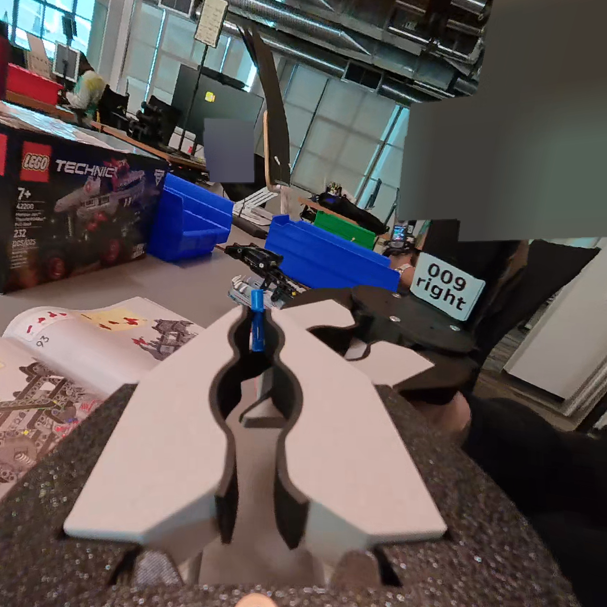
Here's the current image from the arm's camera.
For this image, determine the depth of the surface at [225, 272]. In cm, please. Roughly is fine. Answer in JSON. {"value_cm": 68}
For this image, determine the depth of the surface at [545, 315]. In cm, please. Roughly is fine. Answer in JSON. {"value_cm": 393}
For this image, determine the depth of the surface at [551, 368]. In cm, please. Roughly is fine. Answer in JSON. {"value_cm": 392}
